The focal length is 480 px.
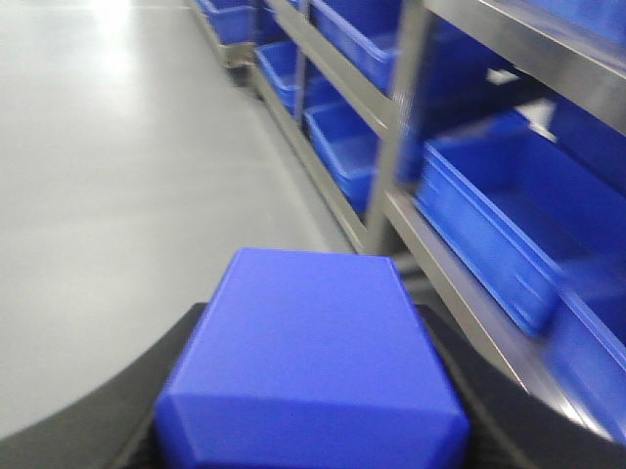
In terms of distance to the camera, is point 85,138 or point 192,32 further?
point 192,32

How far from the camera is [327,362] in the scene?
0.294 ft

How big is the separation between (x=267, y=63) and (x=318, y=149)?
61.9 cm

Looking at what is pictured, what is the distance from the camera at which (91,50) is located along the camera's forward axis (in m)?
2.71

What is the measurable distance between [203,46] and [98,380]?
221.6 centimetres

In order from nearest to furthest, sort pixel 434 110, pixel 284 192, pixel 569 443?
pixel 569 443, pixel 434 110, pixel 284 192

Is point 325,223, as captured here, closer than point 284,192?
Yes

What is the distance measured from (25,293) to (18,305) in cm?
4.2

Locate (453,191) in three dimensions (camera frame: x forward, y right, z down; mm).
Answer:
(1028, 299, -54)

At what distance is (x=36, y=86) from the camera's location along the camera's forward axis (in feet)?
7.67

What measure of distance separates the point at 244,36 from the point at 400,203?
1.61 metres

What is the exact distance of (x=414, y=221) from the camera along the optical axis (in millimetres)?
1131

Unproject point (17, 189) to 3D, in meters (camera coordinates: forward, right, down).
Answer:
(1.734, -1.047, -0.101)

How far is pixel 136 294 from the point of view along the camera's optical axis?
139.1 cm

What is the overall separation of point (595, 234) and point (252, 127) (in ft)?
4.95

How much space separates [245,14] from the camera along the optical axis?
2.35 meters

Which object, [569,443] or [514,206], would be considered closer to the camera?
[569,443]

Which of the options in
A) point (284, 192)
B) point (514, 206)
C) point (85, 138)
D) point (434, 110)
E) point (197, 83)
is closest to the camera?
point (434, 110)

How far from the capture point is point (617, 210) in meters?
1.00

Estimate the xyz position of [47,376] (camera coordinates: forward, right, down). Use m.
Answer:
(1.174, -0.636, 0.384)

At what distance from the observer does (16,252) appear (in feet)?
4.92

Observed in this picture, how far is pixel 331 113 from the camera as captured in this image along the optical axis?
1.74 meters

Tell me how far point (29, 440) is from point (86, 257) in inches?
61.38
